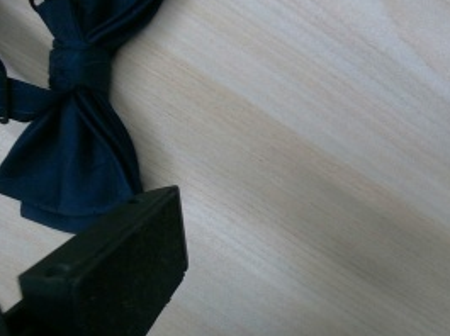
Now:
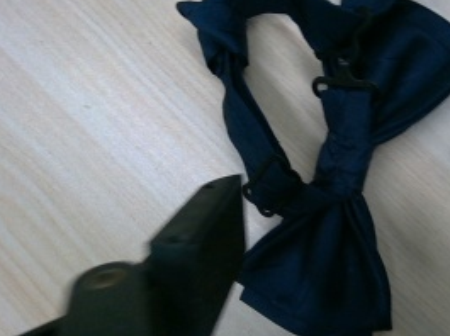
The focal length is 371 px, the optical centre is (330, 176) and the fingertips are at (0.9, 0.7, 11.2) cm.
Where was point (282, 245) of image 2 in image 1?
[34, 145]
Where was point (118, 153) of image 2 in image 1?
out of view
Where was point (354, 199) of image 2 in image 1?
[80, 93]
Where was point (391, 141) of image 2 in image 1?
[130, 47]
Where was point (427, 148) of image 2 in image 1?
[165, 49]
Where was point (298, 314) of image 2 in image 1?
[69, 213]
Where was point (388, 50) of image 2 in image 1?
out of view
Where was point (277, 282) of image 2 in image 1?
[41, 185]
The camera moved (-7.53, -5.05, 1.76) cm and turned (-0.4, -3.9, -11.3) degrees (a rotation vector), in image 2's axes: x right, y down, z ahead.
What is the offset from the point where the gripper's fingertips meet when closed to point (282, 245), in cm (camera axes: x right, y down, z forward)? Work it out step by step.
In image 1: (34, 145)
Lens distortion: small
With the camera's turn undone = (34, 145) rotated by (0.4, 3.9, 11.3) degrees = (84, 92)
Parallax in x = 84 - 282 = -198 px
Pixels from centre = 84 - 330 = -246 px
Depth = (focal length * move right - pixels from centre * move ahead) / parallax = (371 * (-7.53) - (-246) * 1.76) / (-198) = (-2793.63 - (-432.96)) / (-198) = -2360.67 / (-198) = 11.9 cm
Right of the camera = (x - centre x) * depth / focal length = (282 - 330) * 11.9 / 371 = -1.5 cm
Down from the camera = (y - centre y) * depth / focal length = (245 - 176) * 11.9 / 371 = 2.2 cm
From the fingertips = (right, down, depth) - fingertips = (-1.5, 2.2, 11.9) - (0.9, 0.7, 11.2) = (-2.4, 1.5, 0.7) cm
If I closed now, would that point be between the fingertips? maybe
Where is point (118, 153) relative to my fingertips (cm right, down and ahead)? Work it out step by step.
In image 1: out of view, so can't triangulate
Estimated depth: about 13.5 cm
Right of the camera = (x - centre x) * depth / focal length = (118 - 330) * 13.5 / 371 = -7.7 cm
Down from the camera = (y - centre y) * depth / focal length = (153 - 176) * 13.5 / 371 = -0.8 cm
From the fingertips = (right, down, depth) - fingertips = (-7.7, -0.8, 13.5) - (0.9, 0.7, 11.2) = (-8.6, -1.5, 2.3) cm
If I closed now, would that point be between the fingertips? no
